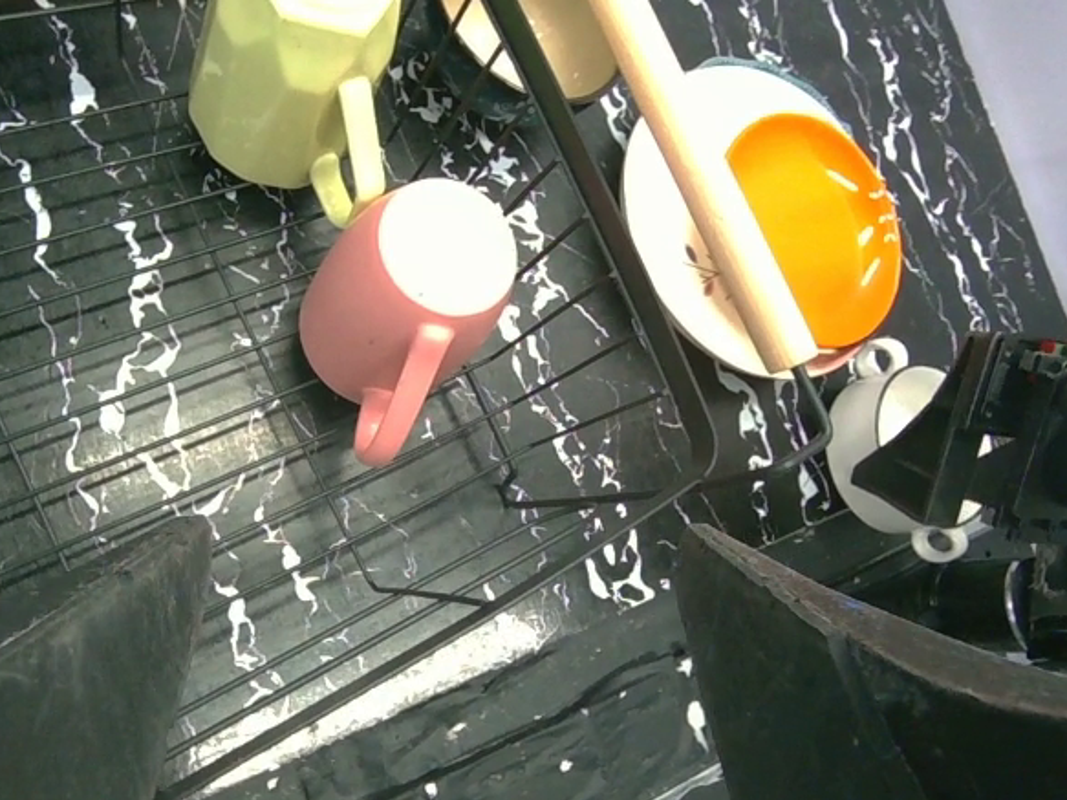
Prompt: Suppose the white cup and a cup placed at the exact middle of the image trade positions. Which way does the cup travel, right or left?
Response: Right

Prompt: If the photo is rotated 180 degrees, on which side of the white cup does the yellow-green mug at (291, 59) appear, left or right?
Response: Right

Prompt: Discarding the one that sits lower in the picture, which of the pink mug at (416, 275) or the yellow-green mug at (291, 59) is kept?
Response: The yellow-green mug

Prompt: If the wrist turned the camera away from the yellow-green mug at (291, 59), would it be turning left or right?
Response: Right

